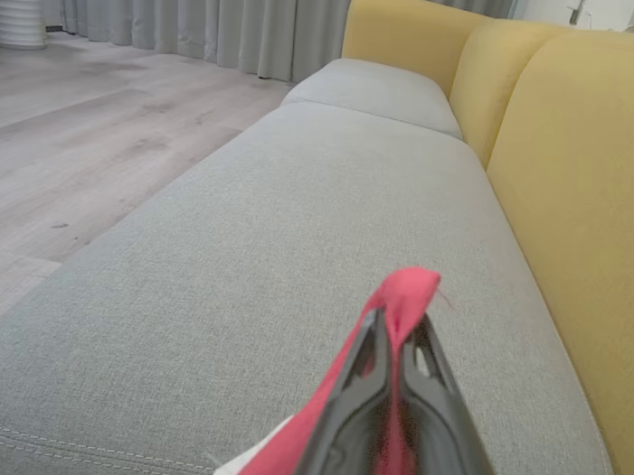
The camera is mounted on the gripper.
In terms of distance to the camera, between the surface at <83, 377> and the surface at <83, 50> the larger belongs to the surface at <83, 50>.
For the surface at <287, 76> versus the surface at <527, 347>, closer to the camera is the surface at <527, 347>.
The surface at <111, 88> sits 2.352m from the camera.
